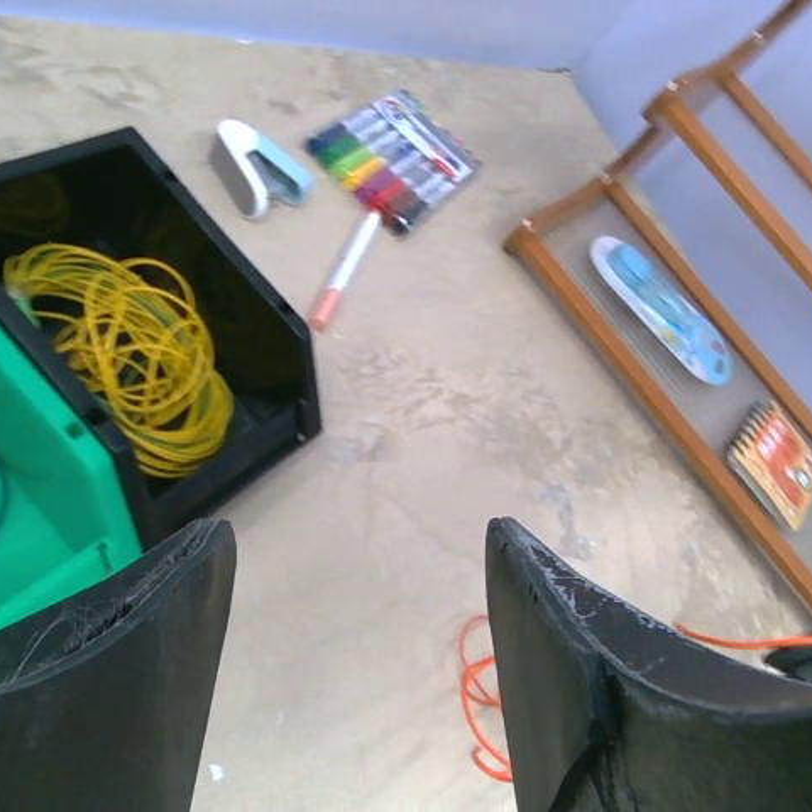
What's the overall length of the black bin? 0.182m
Q: distance between the pink-tipped marker at column 337, row 283 and the black bin at column 92, row 195? 0.163m
Check which of the black bin and the pink-tipped marker is farther from the camera. the pink-tipped marker
